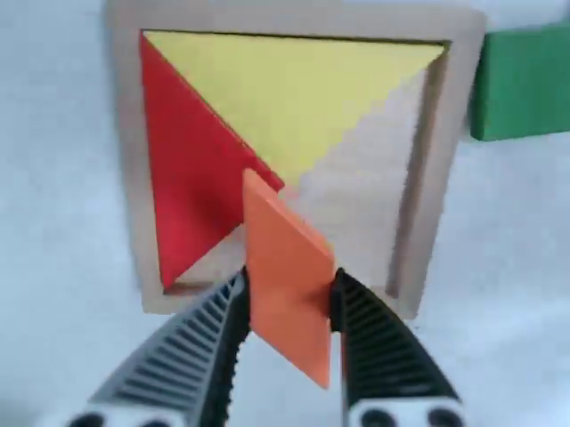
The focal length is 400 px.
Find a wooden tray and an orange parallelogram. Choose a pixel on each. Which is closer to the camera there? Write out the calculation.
Wooden tray: at (126, 178), depth: about 15.4 cm
Orange parallelogram: at (285, 250), depth: about 11.9 cm
Comparison: 11.9 < 15.4
Closer: orange parallelogram
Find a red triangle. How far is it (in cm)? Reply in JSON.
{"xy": [188, 187], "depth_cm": 14.9}
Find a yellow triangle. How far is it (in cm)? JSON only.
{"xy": [294, 89], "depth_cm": 13.3}
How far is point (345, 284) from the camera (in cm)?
12.0
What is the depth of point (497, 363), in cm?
19.4
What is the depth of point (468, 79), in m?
0.133
